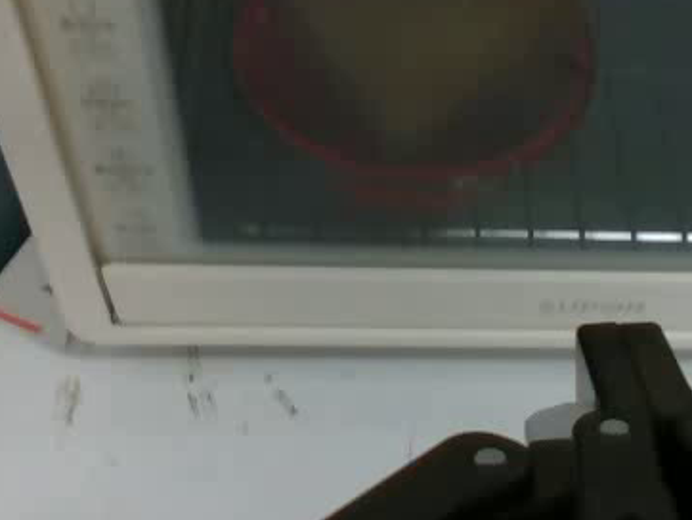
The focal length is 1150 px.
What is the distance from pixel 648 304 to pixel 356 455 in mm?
144

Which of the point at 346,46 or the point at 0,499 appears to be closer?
the point at 346,46

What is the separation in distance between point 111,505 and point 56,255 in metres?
0.114

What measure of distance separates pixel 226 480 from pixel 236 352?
62 mm

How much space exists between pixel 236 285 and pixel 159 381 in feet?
0.251

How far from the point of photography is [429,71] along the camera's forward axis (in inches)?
15.86

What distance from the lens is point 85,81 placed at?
0.383m

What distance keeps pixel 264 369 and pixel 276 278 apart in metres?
0.070

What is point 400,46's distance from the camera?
0.392 metres

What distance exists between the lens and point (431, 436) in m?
0.511

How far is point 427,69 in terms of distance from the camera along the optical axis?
1.319ft

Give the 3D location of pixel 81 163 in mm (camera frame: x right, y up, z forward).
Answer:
(-92, 34, 415)

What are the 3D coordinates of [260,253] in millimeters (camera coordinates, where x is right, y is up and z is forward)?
(-34, 3, 468)

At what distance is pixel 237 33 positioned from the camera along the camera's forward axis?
0.381 m

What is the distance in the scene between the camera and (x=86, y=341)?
0.502 m

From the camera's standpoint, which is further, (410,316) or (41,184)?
(410,316)

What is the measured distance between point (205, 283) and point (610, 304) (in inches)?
6.83

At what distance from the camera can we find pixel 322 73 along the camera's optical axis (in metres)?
0.400

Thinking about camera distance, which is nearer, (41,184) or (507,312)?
(41,184)

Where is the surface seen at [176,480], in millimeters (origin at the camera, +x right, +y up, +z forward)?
(-71, -94, 502)

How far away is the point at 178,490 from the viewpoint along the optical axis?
0.500 m
